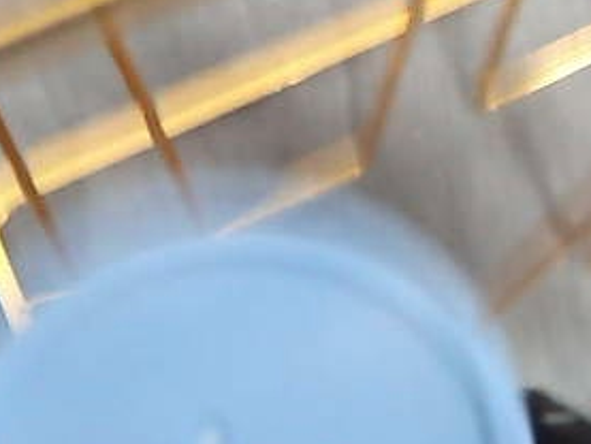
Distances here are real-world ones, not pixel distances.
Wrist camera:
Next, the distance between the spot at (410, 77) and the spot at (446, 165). Approximately 28 mm.
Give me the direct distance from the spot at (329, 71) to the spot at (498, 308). I get 80 mm.
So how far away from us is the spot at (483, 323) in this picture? It's roughly 245 mm from the lens.
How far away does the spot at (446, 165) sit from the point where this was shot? Roughly 261 mm.
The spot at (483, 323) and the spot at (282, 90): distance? My estimate is 84 mm.
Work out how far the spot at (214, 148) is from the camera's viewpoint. It's about 263 mm away.
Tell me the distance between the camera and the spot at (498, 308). Somewhere near 246 mm.
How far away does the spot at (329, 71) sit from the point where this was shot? About 271 mm from the camera.
